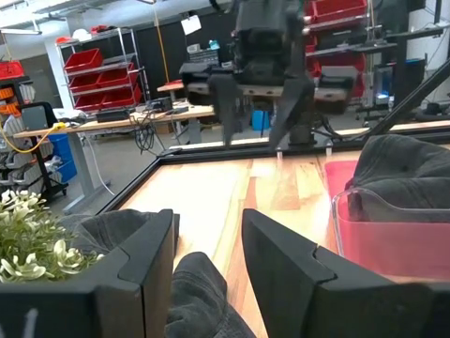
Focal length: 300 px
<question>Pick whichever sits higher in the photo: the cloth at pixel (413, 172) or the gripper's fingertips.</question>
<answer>the cloth at pixel (413, 172)</answer>
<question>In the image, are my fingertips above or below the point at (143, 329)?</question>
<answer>above</answer>
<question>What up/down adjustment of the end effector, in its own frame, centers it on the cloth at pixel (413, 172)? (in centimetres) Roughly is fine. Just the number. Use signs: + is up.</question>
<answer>-7</answer>
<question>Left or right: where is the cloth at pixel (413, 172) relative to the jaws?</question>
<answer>right</answer>
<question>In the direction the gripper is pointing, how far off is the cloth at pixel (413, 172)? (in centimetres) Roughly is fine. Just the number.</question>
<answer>25</answer>
